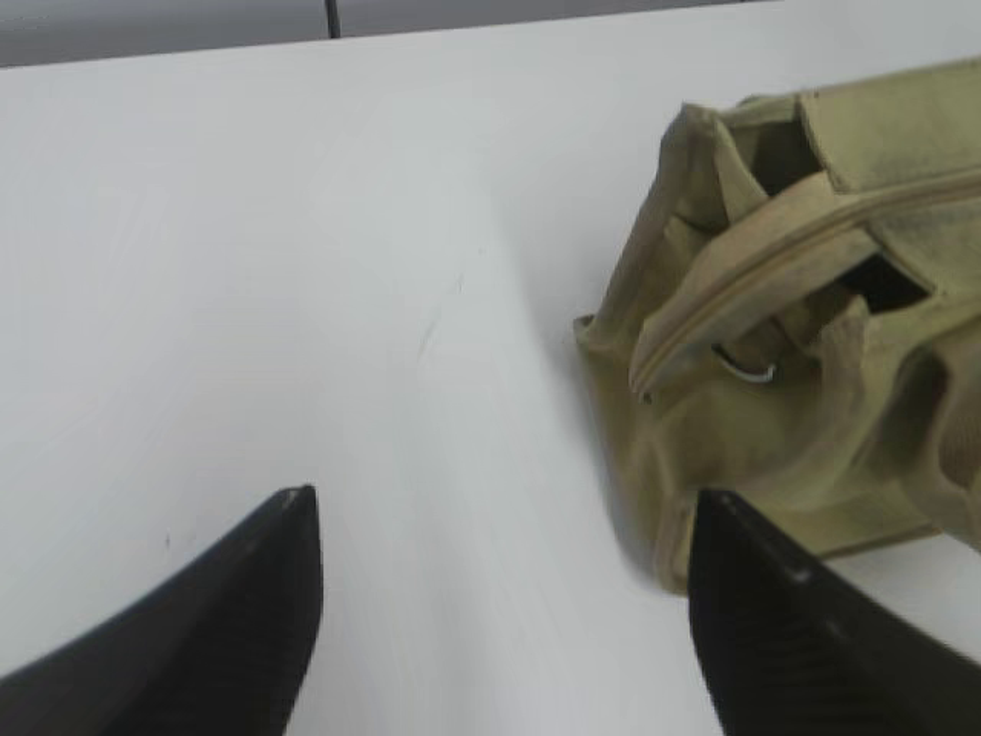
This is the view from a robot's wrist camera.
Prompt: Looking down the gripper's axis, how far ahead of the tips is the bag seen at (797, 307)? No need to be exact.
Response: Approx. 12 cm

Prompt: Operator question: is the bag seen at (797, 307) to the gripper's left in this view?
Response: No

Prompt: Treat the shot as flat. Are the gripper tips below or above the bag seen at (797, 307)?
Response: Below

